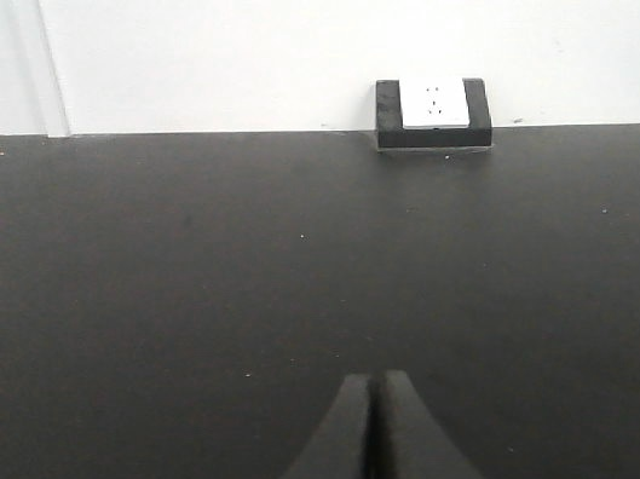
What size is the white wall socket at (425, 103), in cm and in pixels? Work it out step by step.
True size ≈ 8.6 cm
Endpoints: (401, 103), (466, 103)
Size in pixels = 466 − 401 = 65 px
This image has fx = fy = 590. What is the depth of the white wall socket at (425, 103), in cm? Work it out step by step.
Distance from the camera = focal length × true size ÷ size in pixels = 590 × 8.6 ÷ 65 = 78.1 cm
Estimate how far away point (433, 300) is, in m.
0.442
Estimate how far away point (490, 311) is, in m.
0.428
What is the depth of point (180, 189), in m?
0.647
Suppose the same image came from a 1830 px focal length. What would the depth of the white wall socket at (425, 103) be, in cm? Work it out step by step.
Distance from the camera = focal length × true size ÷ size in pixels = 1830 × 8.6 ÷ 65 = 242.1 cm
